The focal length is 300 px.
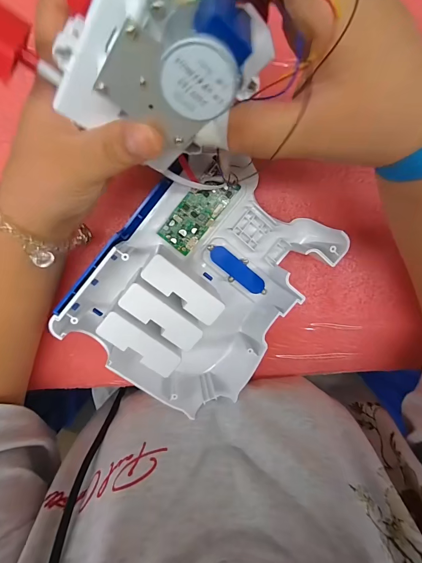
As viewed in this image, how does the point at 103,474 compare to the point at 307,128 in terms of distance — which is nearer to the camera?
the point at 307,128

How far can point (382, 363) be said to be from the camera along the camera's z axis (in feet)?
0.855

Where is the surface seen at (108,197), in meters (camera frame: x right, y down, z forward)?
(-0.086, -0.070, 0.249)

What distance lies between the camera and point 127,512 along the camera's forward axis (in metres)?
0.178

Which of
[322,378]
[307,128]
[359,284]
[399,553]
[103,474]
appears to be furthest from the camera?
[322,378]

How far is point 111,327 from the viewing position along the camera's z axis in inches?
7.56

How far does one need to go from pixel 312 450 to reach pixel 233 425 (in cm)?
6.0

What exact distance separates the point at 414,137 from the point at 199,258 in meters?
0.158

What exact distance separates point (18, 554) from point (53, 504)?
3.1cm

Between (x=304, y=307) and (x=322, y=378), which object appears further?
(x=322, y=378)

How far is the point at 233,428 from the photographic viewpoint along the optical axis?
0.229 metres

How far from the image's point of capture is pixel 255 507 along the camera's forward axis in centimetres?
18.7

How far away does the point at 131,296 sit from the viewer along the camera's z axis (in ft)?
0.623

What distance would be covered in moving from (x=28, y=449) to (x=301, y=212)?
11.25 inches

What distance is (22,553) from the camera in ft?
0.546

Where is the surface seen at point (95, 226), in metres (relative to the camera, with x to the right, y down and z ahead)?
(-0.097, -0.047, 0.249)

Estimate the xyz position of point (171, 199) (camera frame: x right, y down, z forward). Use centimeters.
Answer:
(-3.1, -6.5, 23.5)

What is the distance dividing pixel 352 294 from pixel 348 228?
58 millimetres

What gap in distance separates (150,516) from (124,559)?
0.023 metres

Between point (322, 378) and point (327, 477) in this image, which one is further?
point (322, 378)

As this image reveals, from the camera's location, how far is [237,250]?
9.65 inches

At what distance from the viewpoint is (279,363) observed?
0.265 m

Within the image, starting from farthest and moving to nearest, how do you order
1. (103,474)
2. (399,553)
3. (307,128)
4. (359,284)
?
1. (359,284)
2. (103,474)
3. (399,553)
4. (307,128)
